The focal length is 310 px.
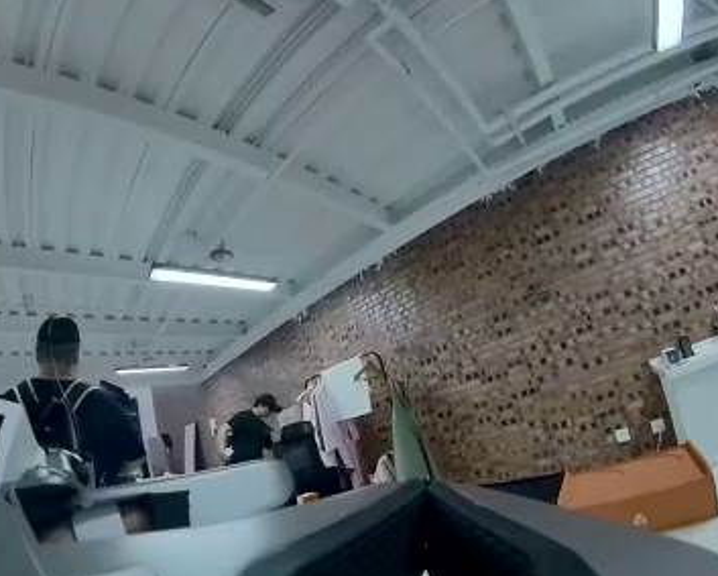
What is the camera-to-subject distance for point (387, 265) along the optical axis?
2974 mm

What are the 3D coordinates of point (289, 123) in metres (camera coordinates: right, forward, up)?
(-0.480, 1.980, 1.082)

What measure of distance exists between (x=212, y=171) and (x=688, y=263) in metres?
3.286

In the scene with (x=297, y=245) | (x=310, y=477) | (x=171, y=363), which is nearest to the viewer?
(x=310, y=477)

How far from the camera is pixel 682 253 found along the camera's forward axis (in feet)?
4.223

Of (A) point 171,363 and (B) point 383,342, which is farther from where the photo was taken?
(A) point 171,363

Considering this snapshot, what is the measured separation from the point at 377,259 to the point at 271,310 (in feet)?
6.474

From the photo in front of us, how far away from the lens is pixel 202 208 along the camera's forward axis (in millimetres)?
2500

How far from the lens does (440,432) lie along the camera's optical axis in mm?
2338

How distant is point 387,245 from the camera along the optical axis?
117.87 inches

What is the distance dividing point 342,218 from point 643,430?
307.1 centimetres

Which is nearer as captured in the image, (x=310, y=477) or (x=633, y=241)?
(x=633, y=241)

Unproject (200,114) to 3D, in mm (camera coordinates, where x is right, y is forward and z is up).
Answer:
(-988, 1752, 1050)

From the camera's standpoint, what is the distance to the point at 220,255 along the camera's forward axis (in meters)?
2.477

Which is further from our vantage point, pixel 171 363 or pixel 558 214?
pixel 171 363

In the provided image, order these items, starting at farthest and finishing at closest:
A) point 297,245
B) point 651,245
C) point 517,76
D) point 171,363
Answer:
point 171,363
point 297,245
point 517,76
point 651,245

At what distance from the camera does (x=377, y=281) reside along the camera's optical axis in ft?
9.965

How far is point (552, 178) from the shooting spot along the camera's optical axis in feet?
6.486

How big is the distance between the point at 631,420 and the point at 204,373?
676.8 cm

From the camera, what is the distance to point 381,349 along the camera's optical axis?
2894 millimetres

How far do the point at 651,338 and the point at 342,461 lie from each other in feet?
8.391

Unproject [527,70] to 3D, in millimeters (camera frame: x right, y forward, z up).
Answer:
(1072, 1727, 1563)

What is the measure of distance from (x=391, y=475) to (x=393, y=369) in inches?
38.77
